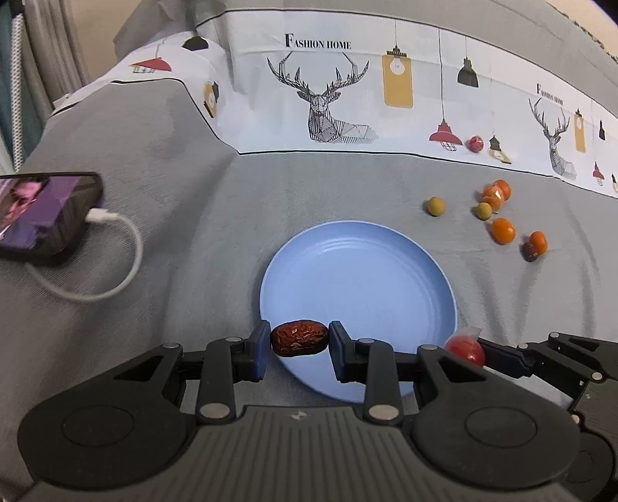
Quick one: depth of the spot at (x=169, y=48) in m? 0.358
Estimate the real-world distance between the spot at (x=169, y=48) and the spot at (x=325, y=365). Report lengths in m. 0.531
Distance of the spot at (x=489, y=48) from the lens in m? 0.404
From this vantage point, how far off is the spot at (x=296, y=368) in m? 0.230
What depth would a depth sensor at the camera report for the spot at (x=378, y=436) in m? 0.051
